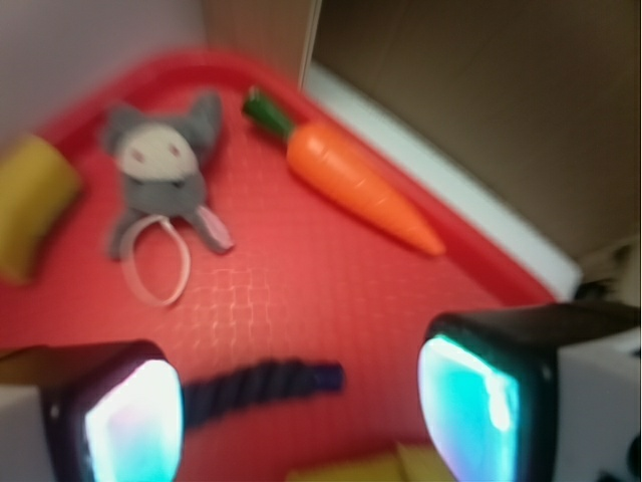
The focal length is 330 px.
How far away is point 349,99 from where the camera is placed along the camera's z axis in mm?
214

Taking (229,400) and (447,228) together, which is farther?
(447,228)

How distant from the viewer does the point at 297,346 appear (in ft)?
0.518

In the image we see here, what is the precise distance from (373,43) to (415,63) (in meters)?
0.028

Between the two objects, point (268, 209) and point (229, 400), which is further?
point (268, 209)

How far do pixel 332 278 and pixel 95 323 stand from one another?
115 mm

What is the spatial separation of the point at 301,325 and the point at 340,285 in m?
0.029

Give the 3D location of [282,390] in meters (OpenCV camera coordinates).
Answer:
(-0.009, 0.060, 0.137)

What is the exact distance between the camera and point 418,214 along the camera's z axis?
174 mm

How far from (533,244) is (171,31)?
0.255 meters

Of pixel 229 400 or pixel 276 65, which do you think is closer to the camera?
pixel 229 400

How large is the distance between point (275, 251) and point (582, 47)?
16.6cm

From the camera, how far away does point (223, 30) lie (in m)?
0.190

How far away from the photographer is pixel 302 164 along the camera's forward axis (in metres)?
0.170

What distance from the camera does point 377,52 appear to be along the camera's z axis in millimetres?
189

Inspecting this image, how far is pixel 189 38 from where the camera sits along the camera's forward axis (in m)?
0.197

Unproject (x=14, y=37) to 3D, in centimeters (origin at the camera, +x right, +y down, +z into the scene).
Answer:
(-13.5, -9.7, 13.3)

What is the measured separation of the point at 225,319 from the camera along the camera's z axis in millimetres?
158

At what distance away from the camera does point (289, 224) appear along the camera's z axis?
0.584 feet

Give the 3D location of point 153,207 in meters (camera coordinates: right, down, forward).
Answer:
(-0.071, -0.018, 0.154)

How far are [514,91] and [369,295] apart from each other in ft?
0.412
